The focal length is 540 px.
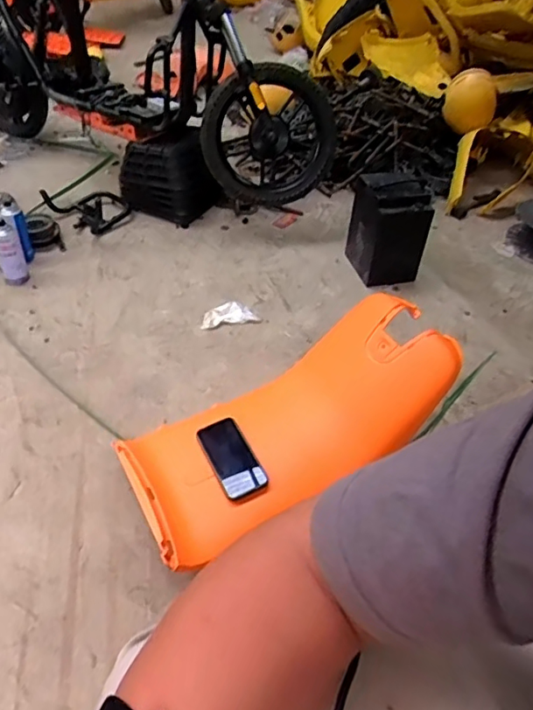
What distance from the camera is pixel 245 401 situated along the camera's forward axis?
1.102 metres

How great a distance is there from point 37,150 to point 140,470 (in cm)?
156.2

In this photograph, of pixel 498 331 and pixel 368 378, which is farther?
pixel 498 331

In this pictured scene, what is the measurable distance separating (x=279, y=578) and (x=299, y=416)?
29.81 inches

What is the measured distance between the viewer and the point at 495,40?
1.858 metres

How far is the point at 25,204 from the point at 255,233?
0.815 m

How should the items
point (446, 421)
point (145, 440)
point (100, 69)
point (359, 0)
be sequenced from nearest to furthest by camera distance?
point (145, 440)
point (446, 421)
point (359, 0)
point (100, 69)

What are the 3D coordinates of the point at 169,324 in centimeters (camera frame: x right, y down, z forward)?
(-25.4, -8.0, 141.6)

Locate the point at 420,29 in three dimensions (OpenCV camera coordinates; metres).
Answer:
(0.559, -1.184, 1.892)

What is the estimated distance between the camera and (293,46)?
2.344m

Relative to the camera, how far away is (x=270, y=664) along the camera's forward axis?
11.81 inches

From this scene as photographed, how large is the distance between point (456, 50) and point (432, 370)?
4.844ft

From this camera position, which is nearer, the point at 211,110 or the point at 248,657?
the point at 248,657

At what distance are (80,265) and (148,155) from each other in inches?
15.54

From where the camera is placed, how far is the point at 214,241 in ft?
5.416

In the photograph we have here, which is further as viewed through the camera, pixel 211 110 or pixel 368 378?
pixel 211 110

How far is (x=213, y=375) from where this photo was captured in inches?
50.67

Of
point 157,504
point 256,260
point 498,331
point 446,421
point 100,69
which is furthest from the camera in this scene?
point 100,69

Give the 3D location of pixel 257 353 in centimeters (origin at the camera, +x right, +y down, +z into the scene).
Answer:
(-2.2, -0.4, 135.0)

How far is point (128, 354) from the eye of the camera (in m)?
1.322

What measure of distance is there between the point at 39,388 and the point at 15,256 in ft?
1.346

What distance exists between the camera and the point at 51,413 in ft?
3.836

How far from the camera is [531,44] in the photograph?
1.888m
